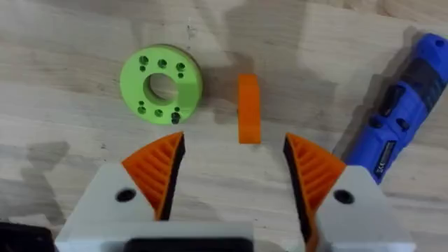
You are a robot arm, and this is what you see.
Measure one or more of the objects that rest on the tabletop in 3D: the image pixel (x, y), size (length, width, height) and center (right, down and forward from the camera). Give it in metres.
- orange rectangular block: [248, 98], [0.041, 0.019, 0.086], [0.024, -0.024, 0.256] m
- green ring with holes: [172, 61], [0.088, 0.083, 0.021], [-0.067, -0.046, 0.284] m

